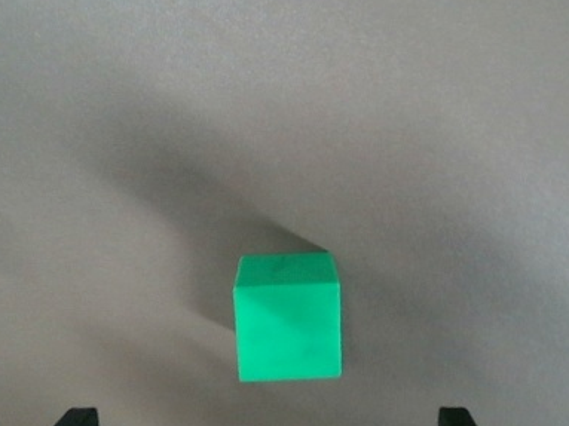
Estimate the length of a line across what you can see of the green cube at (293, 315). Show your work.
Actual size ≈ 3.3 cm
Opposite edges: (235, 318), (341, 314)
Apparent size = sqrt((341 - 235)^2 + (318 - 314)^2) = 106 px
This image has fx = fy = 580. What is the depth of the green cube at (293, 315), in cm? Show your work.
Depth = focal length * actual size / apparent size = 580 * 3.3 / 106 = 18.1 cm
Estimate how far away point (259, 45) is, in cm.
19.4
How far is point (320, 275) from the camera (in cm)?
18.6
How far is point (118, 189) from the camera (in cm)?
20.6
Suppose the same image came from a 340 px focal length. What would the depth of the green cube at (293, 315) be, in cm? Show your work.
Depth = focal length * actual size / apparent size = 340 * 3.3 / 106 = 10.6 cm
